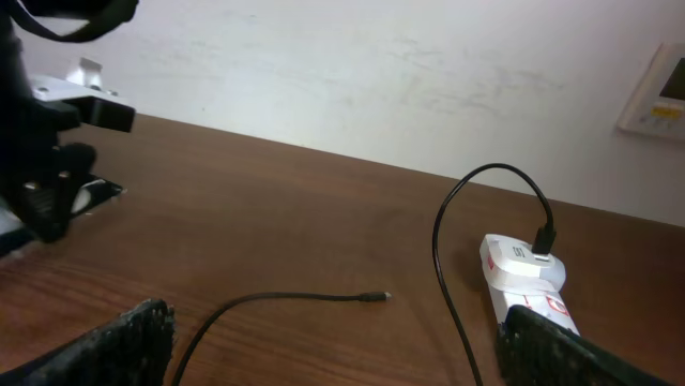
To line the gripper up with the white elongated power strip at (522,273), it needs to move 6.8 inches to the right.
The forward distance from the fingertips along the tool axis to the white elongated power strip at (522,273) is 7.7 inches.
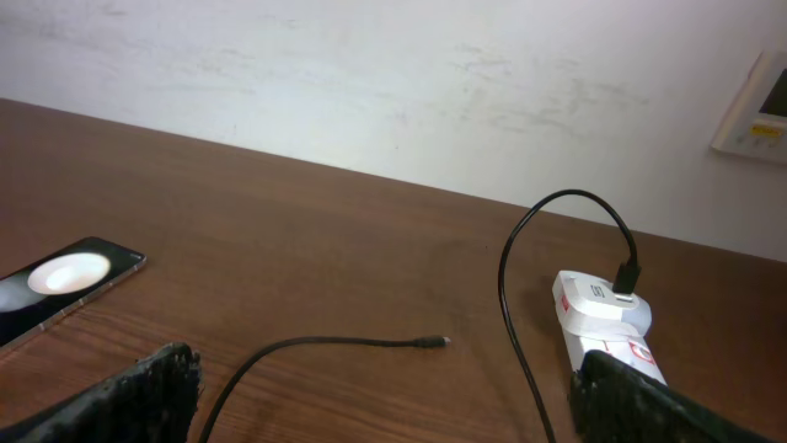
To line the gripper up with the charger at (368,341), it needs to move 0.8 inches to the left.
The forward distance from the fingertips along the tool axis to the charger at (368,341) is 7.4 inches.
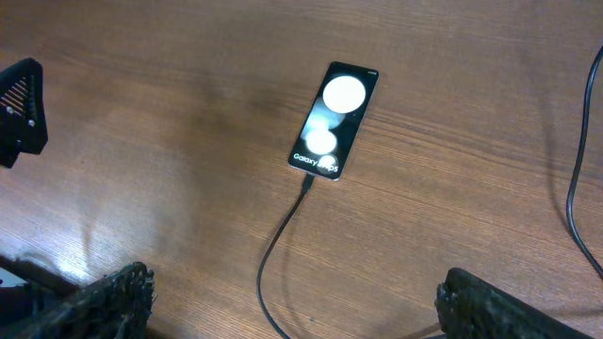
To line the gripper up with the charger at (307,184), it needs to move 0.4 inches to the right.
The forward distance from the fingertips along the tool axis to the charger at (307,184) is 10.7 inches.
